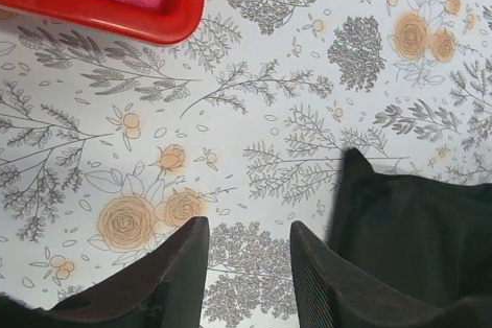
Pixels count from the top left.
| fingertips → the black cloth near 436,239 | 326 mm |
